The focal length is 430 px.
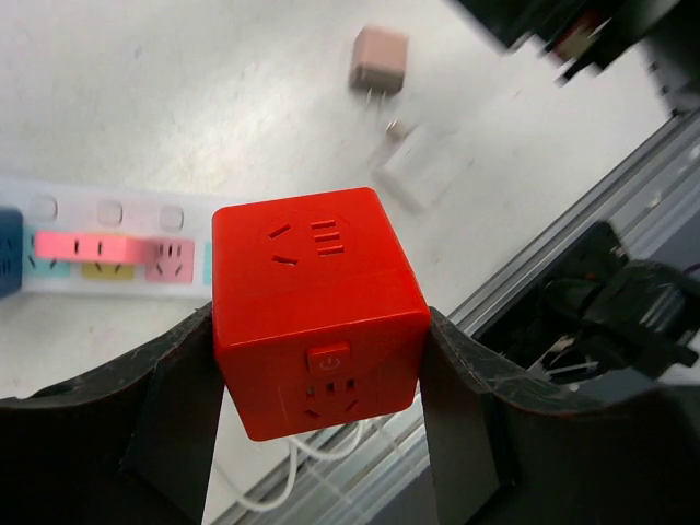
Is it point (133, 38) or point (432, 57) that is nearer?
point (133, 38)

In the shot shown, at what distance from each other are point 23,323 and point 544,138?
491mm

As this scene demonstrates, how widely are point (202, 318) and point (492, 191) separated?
1.187 ft

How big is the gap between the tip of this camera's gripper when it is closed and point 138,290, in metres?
0.223

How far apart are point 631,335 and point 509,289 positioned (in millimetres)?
132

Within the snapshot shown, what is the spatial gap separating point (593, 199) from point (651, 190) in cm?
8.0

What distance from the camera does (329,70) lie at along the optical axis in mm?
364

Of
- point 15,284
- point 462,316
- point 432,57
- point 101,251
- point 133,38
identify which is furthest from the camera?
point 462,316

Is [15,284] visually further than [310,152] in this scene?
No

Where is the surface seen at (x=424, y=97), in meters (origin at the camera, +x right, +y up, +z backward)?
(0.076, 0.154, -0.389)

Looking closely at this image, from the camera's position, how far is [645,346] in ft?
1.018

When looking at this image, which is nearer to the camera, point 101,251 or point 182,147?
point 101,251

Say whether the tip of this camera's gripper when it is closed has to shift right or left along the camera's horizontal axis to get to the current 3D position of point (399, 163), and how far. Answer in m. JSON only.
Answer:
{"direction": "right", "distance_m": 0.054}

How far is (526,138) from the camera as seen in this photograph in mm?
423

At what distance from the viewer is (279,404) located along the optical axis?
0.131 meters

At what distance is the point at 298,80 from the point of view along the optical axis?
1.175 ft

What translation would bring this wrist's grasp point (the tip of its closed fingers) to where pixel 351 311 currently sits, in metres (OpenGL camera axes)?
(0.008, 0.005, 0.034)

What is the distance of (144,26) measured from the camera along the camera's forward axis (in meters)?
0.323

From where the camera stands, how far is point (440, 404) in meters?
0.112

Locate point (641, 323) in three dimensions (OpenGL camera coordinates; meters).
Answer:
(0.221, -0.042, -0.313)

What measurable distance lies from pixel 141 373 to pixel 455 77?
394 mm

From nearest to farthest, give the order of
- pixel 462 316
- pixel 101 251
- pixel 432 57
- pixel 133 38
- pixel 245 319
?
pixel 245 319
pixel 101 251
pixel 133 38
pixel 432 57
pixel 462 316

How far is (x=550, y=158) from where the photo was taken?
1.422 ft

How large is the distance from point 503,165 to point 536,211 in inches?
2.41

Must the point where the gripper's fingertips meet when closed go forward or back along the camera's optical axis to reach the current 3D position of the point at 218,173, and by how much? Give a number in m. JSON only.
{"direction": "forward", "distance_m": 0.201}

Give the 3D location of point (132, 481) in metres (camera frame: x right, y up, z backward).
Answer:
(-0.038, -0.039, -0.077)

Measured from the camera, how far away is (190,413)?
0.105m
